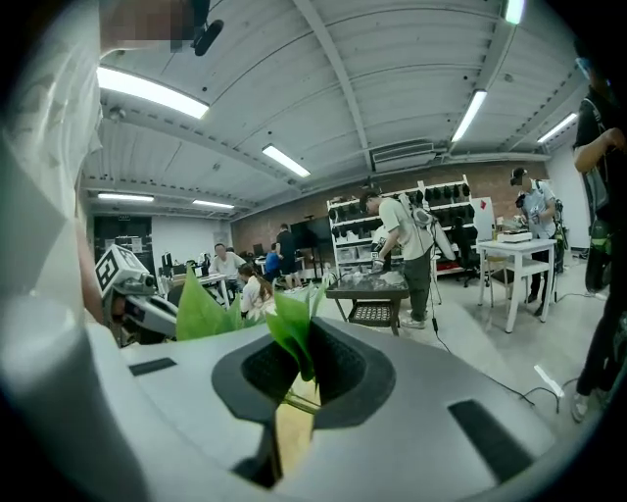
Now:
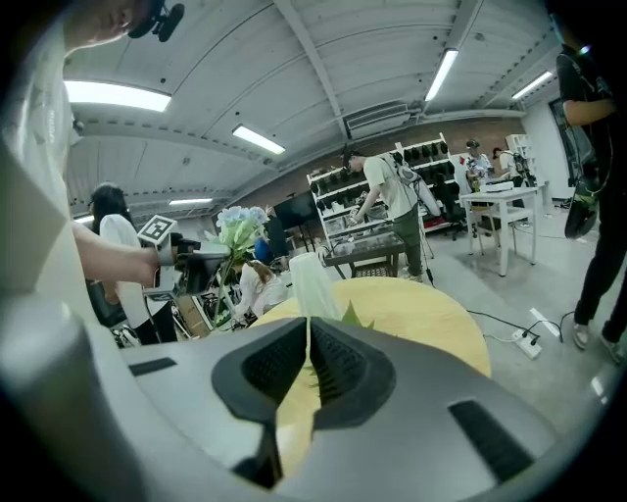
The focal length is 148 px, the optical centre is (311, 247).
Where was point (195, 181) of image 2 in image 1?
[221, 187]
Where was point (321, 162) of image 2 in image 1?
[343, 190]
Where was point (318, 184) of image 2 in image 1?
[337, 211]
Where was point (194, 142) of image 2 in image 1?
[226, 152]
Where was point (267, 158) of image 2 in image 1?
[292, 179]
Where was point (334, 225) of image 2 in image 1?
[346, 253]
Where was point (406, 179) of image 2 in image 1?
[420, 222]
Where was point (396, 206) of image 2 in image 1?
[408, 249]
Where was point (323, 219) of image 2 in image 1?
[336, 246]
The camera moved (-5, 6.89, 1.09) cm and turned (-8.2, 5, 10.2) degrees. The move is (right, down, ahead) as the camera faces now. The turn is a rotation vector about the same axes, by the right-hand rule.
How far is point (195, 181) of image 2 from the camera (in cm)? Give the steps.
Match in image 1: (221, 187)
Lens distortion: too large to triangulate
Depth: about 297.8 cm
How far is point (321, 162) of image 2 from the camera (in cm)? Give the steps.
Match in image 1: (343, 190)
Lens distortion: too large to triangulate
Depth: about 345.1 cm
